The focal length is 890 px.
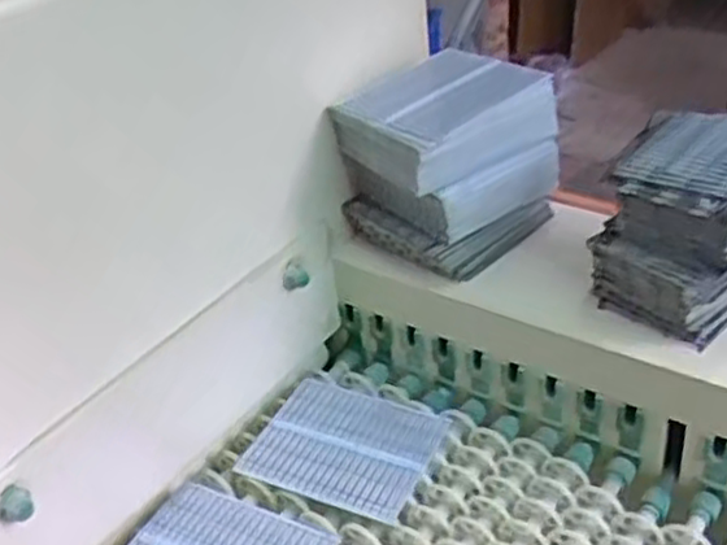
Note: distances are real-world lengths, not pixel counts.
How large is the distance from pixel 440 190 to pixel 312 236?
12.8 cm

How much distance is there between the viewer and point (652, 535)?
0.658 meters

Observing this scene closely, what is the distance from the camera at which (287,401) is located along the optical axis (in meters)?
0.796

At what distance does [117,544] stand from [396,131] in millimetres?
382

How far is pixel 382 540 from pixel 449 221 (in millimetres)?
264

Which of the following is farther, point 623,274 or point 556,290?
point 556,290

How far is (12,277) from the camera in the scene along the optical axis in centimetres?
90.5

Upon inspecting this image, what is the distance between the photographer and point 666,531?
0.655 metres

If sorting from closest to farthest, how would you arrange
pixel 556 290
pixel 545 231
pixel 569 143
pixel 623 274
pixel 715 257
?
pixel 715 257, pixel 623 274, pixel 556 290, pixel 545 231, pixel 569 143

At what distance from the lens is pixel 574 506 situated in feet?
2.247

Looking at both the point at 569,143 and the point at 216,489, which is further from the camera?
the point at 569,143

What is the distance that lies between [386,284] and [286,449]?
0.165m

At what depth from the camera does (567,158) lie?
286.5 cm

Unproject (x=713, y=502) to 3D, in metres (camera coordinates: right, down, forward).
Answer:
(0.270, 0.178, 0.677)

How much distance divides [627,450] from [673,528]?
3.16 inches

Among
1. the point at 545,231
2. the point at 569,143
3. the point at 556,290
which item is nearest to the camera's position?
the point at 556,290

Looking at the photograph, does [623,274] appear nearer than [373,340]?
Yes

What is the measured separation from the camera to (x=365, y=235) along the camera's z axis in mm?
817

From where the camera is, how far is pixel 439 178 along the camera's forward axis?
0.714 metres

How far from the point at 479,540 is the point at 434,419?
0.406 ft

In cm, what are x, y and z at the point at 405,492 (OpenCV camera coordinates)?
(3.3, 17.4, 70.4)

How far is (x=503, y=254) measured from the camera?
808 mm

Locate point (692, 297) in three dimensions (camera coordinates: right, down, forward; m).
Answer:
(0.237, 0.018, 0.634)
